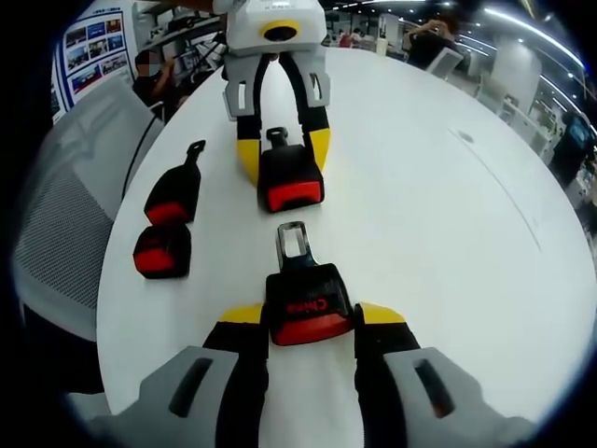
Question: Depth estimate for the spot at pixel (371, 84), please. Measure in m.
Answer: about 0.424m

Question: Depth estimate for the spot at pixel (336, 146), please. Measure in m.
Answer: about 0.235m

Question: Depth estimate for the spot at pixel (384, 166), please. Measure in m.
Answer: about 0.211m

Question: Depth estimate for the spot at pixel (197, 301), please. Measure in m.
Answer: about 0.130m

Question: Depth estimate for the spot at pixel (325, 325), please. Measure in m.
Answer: about 0.101m

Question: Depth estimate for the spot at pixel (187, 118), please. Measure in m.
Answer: about 0.341m

